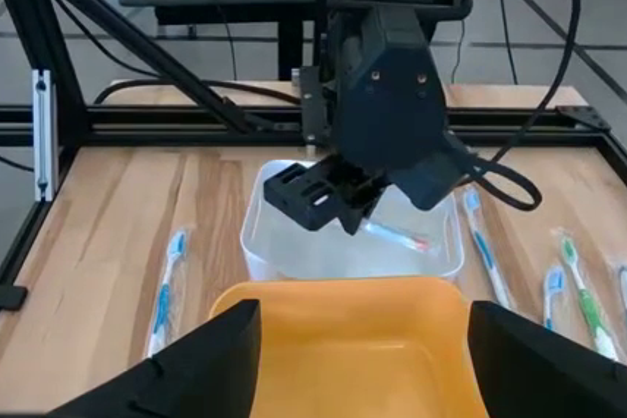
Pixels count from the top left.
<question>In a sideways sweep starting at the far left edge of the camera view, does the gripper line up with the toothbrush at <592, 316> before or after its current spot?</question>
<answer>after</answer>
<question>If a perception system reported the toothbrush at <592, 316>'s side relative to the gripper in the camera view with left and right swapped by a bug, which side would it report, left or right?</question>
<answer>left</answer>
